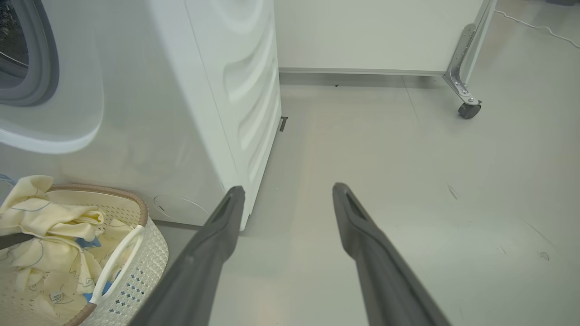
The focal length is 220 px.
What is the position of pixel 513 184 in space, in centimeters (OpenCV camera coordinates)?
(54.2, 5.2, 53.2)

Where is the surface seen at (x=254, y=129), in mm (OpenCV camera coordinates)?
(-71, -67, 452)

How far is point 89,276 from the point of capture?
1.140ft

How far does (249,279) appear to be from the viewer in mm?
415

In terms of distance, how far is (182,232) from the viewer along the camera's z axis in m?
0.483

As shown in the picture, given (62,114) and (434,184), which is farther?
(434,184)

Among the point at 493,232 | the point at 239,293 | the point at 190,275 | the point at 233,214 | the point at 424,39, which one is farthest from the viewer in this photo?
the point at 424,39

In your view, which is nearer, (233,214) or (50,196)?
(233,214)

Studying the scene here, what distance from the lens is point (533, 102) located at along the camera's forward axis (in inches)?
30.03

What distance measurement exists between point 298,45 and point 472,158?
0.631m

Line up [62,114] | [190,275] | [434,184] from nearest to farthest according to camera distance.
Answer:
1. [190,275]
2. [62,114]
3. [434,184]

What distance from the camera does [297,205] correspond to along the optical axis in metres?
0.520

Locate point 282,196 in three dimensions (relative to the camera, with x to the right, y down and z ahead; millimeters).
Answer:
(-16, 80, 541)

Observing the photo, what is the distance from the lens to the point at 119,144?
11.92 inches

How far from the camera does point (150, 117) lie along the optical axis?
0.835 feet

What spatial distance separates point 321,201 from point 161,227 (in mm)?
359

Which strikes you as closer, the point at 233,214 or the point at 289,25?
the point at 233,214

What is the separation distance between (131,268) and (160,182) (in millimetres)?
130

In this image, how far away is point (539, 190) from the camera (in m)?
0.514

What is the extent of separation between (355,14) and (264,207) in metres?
0.648

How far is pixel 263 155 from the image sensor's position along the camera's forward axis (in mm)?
544

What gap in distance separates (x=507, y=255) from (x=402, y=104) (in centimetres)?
53.3

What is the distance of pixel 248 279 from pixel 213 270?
1.278 feet
